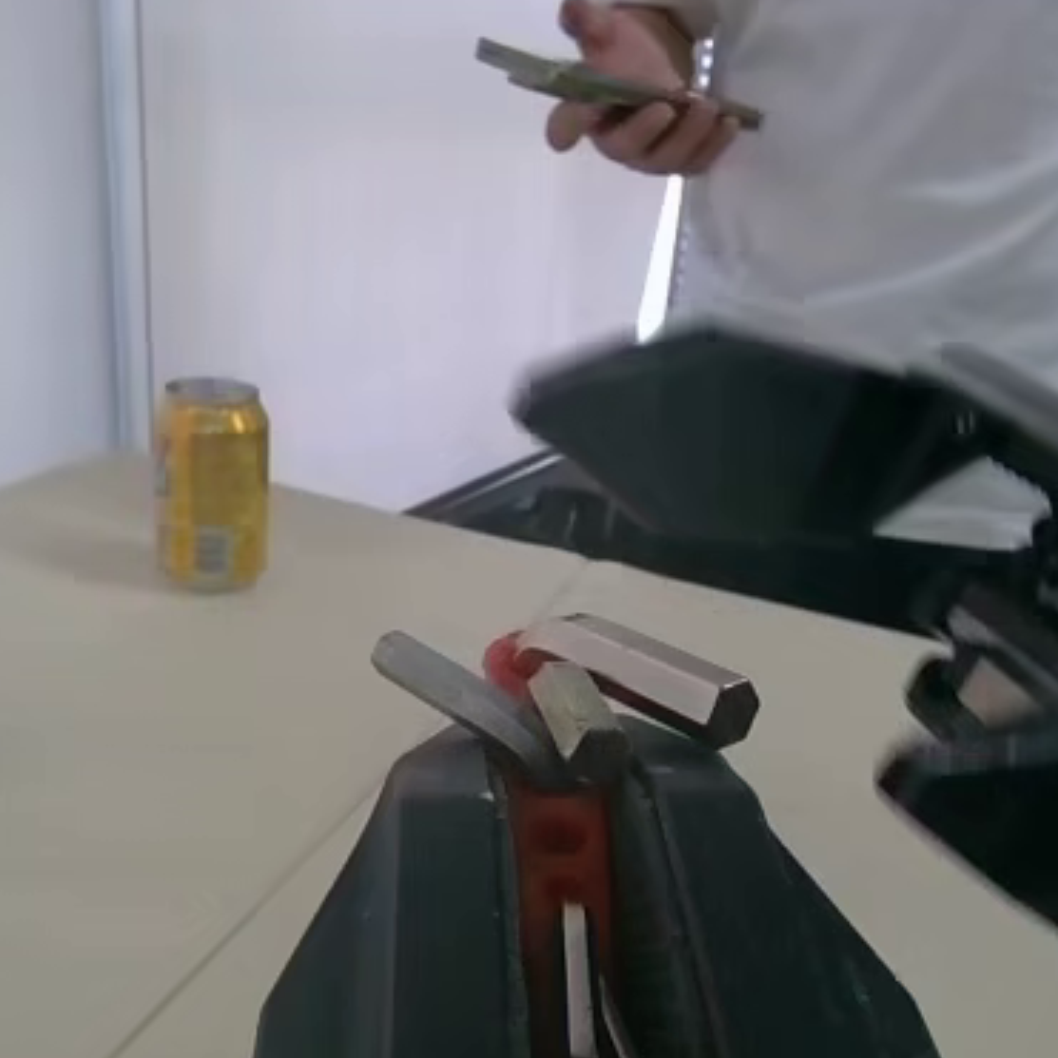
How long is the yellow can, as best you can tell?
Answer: 0.120 meters
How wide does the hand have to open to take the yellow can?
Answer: 0.062 meters
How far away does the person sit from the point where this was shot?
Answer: 0.810 meters
